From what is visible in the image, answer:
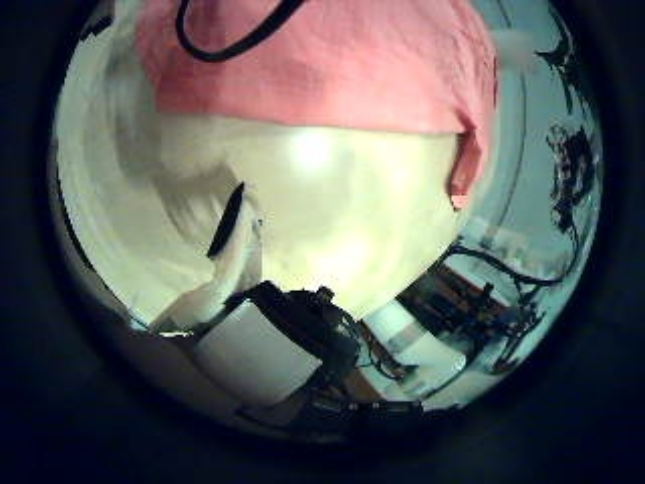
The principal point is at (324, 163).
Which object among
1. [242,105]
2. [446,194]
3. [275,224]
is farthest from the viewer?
[446,194]

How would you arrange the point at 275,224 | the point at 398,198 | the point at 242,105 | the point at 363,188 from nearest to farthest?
the point at 242,105 → the point at 275,224 → the point at 363,188 → the point at 398,198

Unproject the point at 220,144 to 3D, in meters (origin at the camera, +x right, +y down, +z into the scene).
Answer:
(-0.053, -0.010, 0.068)

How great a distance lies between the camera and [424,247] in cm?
21.4

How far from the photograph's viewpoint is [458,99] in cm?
14.6

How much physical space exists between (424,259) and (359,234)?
23.9cm

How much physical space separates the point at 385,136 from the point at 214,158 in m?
0.115

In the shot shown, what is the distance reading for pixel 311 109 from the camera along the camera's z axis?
3.08 inches

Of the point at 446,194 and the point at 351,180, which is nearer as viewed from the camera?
the point at 351,180

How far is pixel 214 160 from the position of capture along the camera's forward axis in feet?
0.224

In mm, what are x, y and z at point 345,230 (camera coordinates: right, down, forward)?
(17, 56, 119)

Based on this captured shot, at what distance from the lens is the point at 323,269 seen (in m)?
0.120

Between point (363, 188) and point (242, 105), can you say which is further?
point (363, 188)

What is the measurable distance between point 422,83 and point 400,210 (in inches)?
4.95

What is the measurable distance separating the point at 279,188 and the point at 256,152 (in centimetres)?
2.5

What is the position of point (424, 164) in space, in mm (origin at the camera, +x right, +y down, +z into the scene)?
(107, 1, 146)

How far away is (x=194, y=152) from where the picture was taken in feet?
0.205

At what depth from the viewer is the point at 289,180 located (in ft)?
0.295

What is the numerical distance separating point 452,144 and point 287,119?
21.7cm

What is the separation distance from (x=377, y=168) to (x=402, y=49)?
0.100 metres

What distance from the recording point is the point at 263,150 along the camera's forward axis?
0.079 meters

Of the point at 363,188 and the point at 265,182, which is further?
the point at 363,188

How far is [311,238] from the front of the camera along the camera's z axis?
10.6 centimetres
